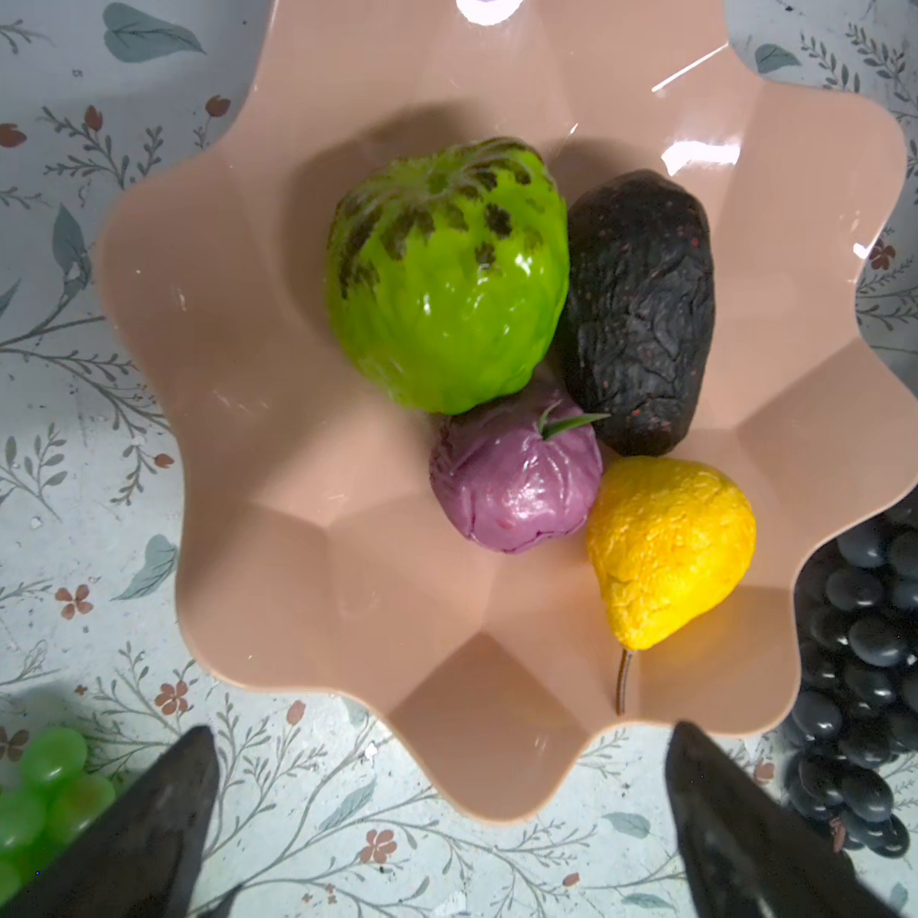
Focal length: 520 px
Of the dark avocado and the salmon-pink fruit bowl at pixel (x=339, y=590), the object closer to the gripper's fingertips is the salmon-pink fruit bowl.
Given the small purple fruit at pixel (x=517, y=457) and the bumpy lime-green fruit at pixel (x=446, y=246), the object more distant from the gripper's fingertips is the bumpy lime-green fruit.
